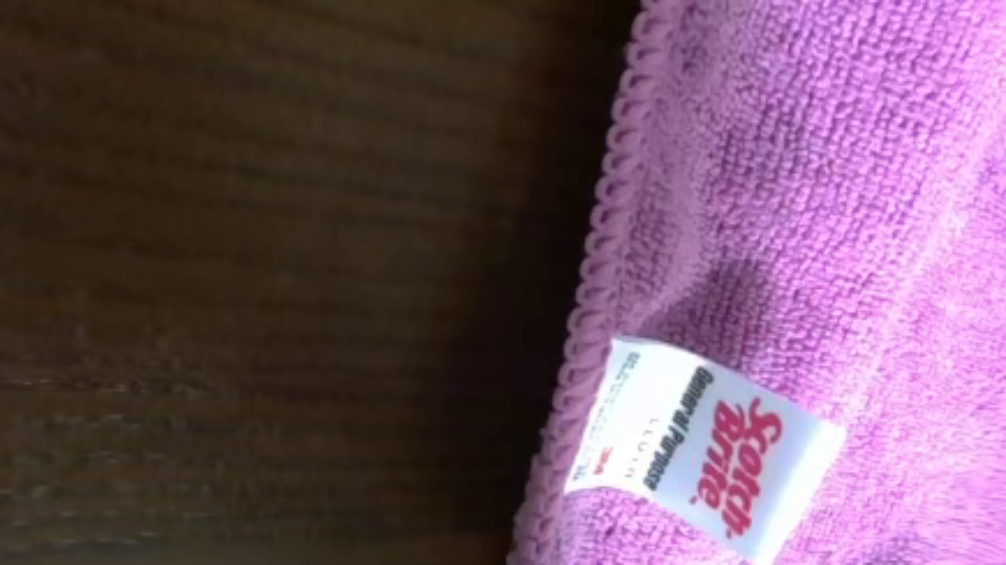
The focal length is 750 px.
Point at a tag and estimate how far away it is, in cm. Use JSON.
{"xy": [699, 441], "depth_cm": 10.3}
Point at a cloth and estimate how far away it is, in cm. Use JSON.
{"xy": [923, 211], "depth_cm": 10.9}
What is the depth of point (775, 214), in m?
0.102
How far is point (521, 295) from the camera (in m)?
0.092
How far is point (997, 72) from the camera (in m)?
0.107
